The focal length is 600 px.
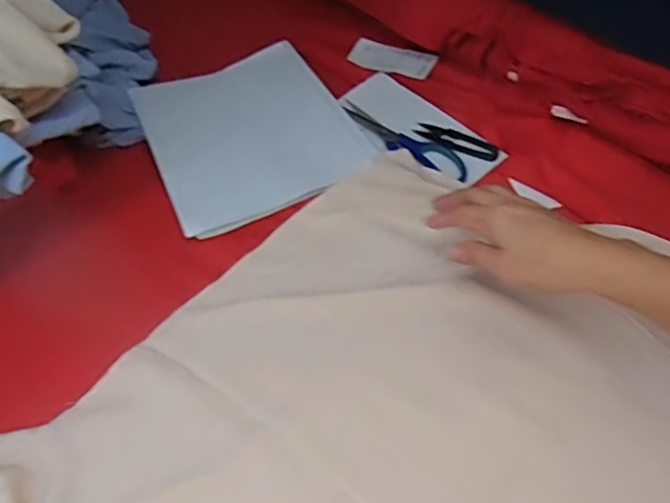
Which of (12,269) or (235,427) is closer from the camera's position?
(235,427)

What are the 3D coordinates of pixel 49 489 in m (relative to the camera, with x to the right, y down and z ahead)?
(-0.208, 0.174, 0.455)

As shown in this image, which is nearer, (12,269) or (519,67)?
(12,269)

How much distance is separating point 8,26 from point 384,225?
13.77 inches

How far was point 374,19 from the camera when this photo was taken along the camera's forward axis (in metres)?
0.795

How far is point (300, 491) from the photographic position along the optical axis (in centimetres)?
43.2

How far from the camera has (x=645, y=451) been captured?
17.10 inches

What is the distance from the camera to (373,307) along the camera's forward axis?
512 millimetres

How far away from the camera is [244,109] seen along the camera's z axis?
70.3cm

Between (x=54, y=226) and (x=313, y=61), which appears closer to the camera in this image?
(x=54, y=226)

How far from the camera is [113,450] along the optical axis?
0.471m

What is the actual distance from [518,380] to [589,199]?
0.692 feet

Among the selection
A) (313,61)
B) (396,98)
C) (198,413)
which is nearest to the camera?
(198,413)

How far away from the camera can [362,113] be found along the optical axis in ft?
2.280

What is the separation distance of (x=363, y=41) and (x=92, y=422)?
54.3 cm

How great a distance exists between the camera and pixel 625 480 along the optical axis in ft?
1.392

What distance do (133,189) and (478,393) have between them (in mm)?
398

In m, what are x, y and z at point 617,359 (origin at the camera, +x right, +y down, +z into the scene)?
(0.228, 0.087, 0.471)

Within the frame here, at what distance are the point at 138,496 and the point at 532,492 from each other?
0.286 m

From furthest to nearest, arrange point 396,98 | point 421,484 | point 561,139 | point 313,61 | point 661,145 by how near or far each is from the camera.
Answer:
point 313,61
point 396,98
point 561,139
point 661,145
point 421,484

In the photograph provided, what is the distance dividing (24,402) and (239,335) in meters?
0.180

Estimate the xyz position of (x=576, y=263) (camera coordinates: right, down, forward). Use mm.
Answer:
(163, 8, 396)

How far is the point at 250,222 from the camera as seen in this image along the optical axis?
0.605m
